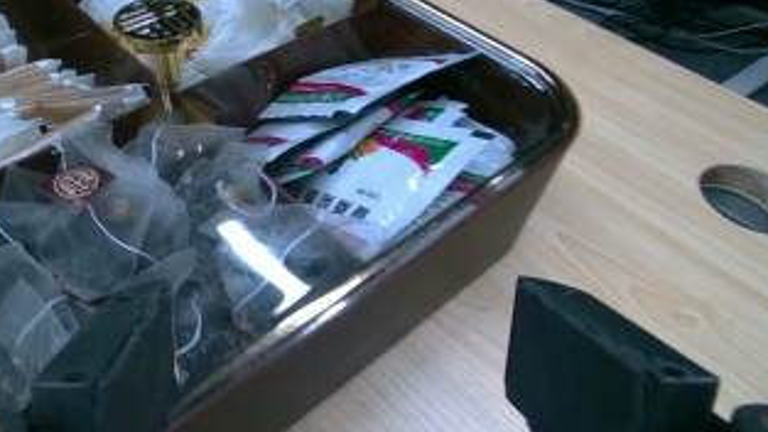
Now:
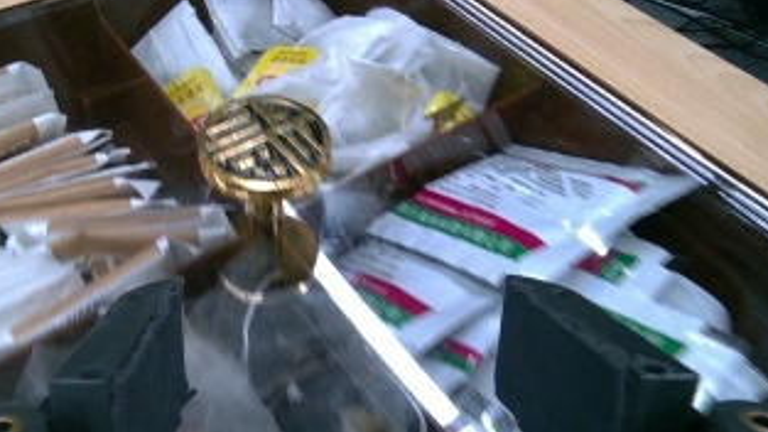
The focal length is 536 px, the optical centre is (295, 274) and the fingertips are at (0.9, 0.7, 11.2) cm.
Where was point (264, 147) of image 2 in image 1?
[157, 23]
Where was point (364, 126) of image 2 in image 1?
[250, 42]
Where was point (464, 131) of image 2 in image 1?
[322, 38]
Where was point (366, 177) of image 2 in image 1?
[248, 69]
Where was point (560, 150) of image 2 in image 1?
[402, 55]
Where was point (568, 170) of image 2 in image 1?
[399, 60]
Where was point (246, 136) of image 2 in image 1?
[145, 18]
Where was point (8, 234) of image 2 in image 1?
out of view
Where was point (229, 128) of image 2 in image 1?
[133, 15]
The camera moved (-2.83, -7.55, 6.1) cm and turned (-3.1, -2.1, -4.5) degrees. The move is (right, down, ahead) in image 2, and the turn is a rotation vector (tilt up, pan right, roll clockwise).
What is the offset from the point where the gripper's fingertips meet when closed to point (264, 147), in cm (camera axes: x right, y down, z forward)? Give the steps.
Same point in image 1: (157, 23)
Lens distortion: small
With the camera's turn undone = (157, 23) rotated by (3.1, 2.1, 4.5) degrees = (196, -21)
Shift in y = -21 - 147 = -168 px
Pixels from centre = -21 - 274 = -295 px
Depth = (focal length * move down - pixels from centre * move ahead) / shift = (536 * (-7.55) - (-295) * 6.1) / (-168) = (-4046.8 - (-1799.5)) / (-168) = -2247.3 / (-168) = 13.4 cm
Right of the camera = (x - centre x) * depth / focal length = (264 - 295) * 13.4 / 536 = -0.8 cm
Down from the camera = (y - centre y) * depth / focal length = (147 - 274) * 13.4 / 536 = -3.2 cm
From the fingertips = (right, down, depth) - fingertips = (-0.8, -3.2, 13.4) - (0.9, 0.7, 11.2) = (-1.7, -3.9, 2.2) cm
Between the fingers? no
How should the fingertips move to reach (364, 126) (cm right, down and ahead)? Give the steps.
Same point in image 1: (250, 42)
Lens distortion: small
With the camera's turn undone = (250, 42) rotated by (3.1, 2.1, 4.5) degrees = (289, 5)
Shift in y = 5 - 126 = -121 px
Pixels from centre = 5 - 274 = -269 px
Depth = (focal length * move down - pixels from centre * move ahead) / shift = (536 * (-7.55) - (-269) * 6.1) / (-121) = (-4046.8 - (-1640.9)) / (-121) = -2405.9 / (-121) = 19.9 cm
Right of the camera = (x - centre x) * depth / focal length = (364 - 295) * 19.9 / 536 = 2.6 cm
Down from the camera = (y - centre y) * depth / focal length = (126 - 274) * 19.9 / 536 = -5.5 cm
From the fingertips = (right, down, depth) - fingertips = (2.6, -5.5, 19.9) - (0.9, 0.7, 11.2) = (1.7, -6.2, 8.7) cm
Between the fingers? no
